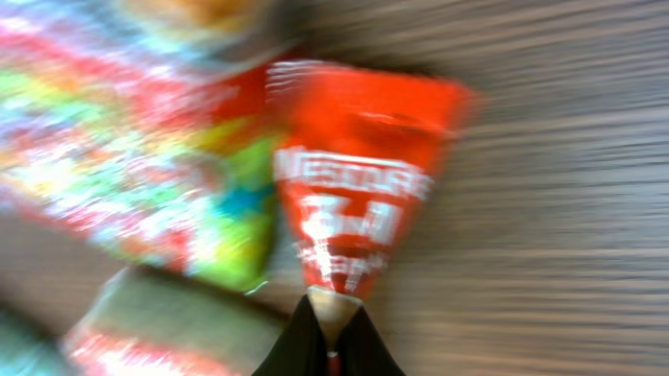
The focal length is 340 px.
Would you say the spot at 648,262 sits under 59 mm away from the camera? Nope.
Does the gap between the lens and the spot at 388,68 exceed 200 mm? Nope.
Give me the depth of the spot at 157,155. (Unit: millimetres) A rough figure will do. 81 mm.
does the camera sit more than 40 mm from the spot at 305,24 Yep.
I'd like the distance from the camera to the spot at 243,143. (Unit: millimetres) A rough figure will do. 79 mm.
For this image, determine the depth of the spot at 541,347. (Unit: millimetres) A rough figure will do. 108 mm.
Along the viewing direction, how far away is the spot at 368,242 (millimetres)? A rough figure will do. 76 mm.
